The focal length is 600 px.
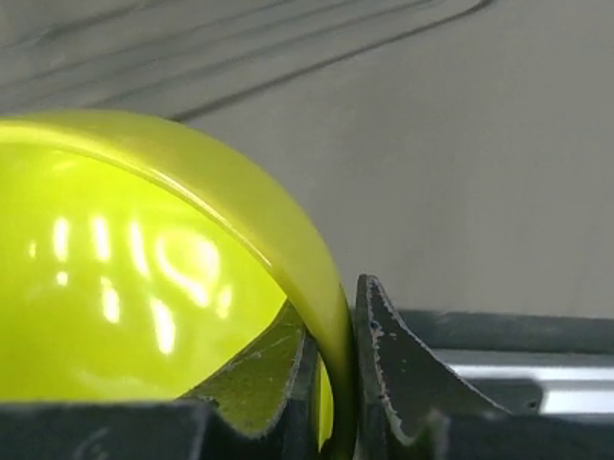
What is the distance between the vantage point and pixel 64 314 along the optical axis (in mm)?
172

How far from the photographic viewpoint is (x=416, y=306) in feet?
1.25

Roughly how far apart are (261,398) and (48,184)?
0.10m

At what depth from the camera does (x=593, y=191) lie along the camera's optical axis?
376 millimetres

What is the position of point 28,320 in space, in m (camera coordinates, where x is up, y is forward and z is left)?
(-0.024, 0.169, 0.075)

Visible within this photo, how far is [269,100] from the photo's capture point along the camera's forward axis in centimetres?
32.1

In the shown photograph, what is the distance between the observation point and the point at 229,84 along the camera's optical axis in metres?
0.31

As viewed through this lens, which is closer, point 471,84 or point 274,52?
point 274,52

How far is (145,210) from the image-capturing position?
16.3cm

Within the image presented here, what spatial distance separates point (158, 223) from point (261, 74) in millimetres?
172

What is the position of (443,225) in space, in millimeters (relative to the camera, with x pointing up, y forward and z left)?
(3, 365, -85)

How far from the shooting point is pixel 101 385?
0.576 ft

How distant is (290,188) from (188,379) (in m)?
0.18

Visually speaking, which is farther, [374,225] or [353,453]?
[374,225]

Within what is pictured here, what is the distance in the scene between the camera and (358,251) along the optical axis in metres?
0.36

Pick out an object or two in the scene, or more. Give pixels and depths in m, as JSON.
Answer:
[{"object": "lime-green bowl", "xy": [100, 265], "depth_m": 0.170}]

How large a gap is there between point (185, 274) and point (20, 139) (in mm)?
69

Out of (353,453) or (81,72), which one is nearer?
(353,453)
